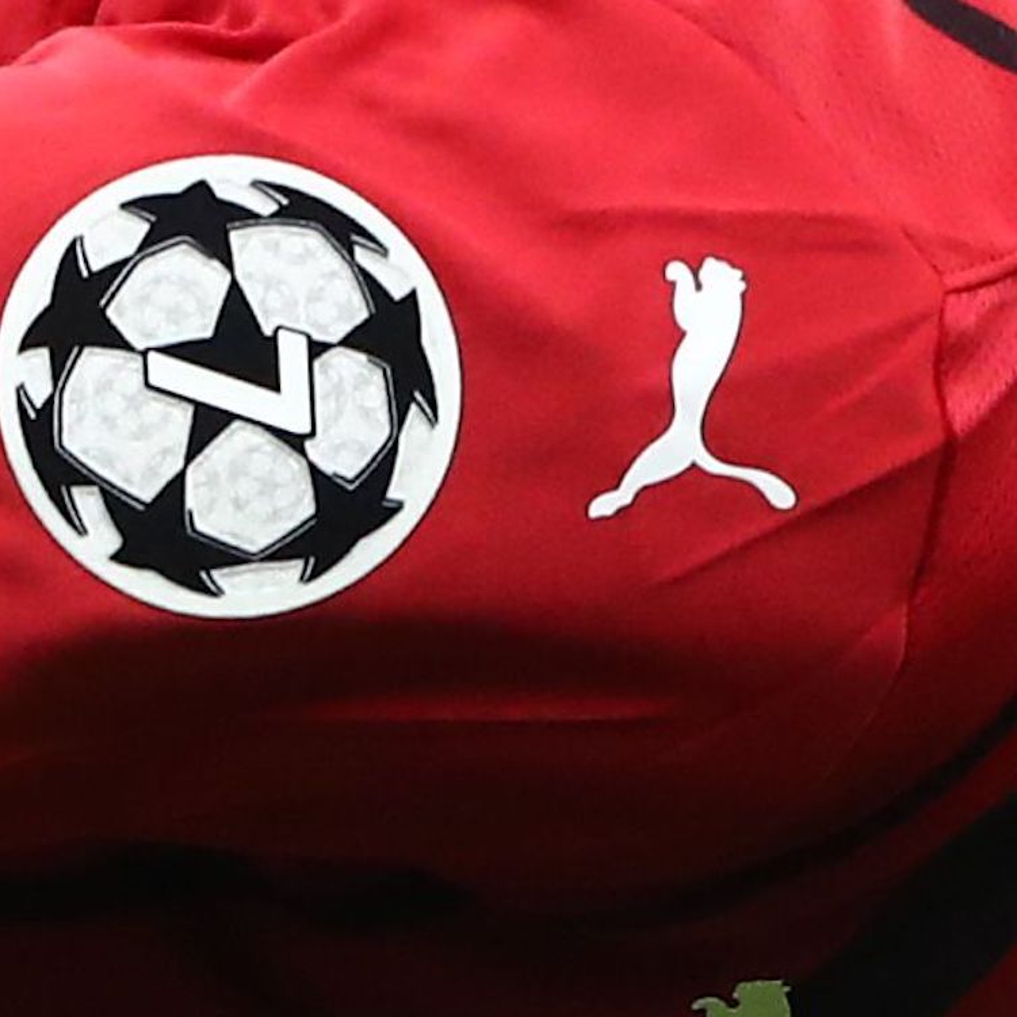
The depth at the champions league starball badge near 228,383 is 604 millimetres.
The depth at the puma logo near 695,390 is 626 millimetres.
The depth at pixel 340,424 is 607 millimetres.
The depth at pixel 30,745 is 616 millimetres.
The depth at pixel 641,611 is 628 millimetres.
The depth at pixel 111,354 is 601 millimetres.
From the champions league starball badge near 228,383 to pixel 340,424 it is 21 millimetres.
The actual distance between pixel 111,354 and the puma logo near 695,390 is close to 105 millimetres.
